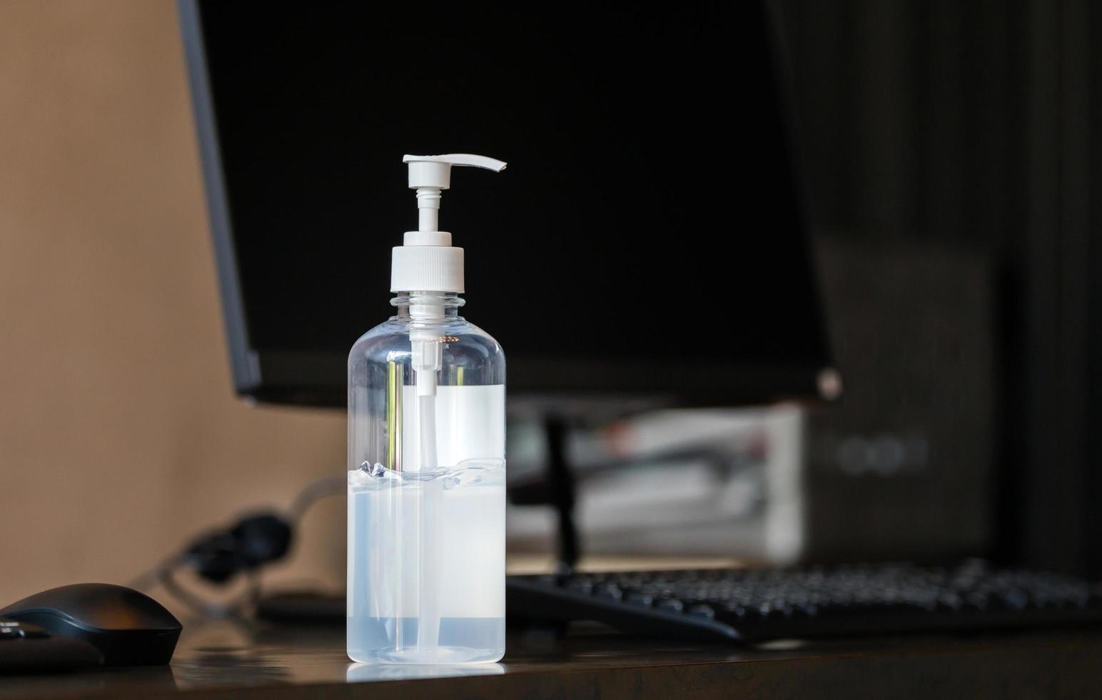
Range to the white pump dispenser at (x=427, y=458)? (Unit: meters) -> ~0.733 m
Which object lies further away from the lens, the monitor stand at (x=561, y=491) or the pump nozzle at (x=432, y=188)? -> the monitor stand
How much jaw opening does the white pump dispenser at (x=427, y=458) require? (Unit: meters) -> ~0.057 m
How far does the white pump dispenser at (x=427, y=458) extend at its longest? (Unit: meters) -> ~0.193 m
